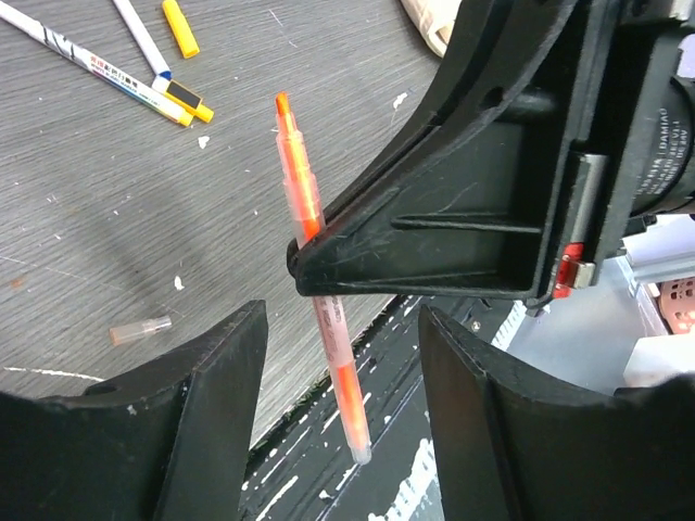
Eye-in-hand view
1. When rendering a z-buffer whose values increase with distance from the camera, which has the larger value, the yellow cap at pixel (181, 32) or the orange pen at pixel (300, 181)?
the yellow cap
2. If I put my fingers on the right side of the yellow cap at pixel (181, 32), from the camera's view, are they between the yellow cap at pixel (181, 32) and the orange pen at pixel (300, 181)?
yes
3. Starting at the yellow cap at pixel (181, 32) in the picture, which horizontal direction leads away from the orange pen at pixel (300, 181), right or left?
left
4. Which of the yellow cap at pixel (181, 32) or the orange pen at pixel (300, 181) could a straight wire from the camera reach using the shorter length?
the orange pen
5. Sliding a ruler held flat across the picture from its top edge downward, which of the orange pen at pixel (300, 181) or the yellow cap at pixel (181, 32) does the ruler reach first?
the yellow cap
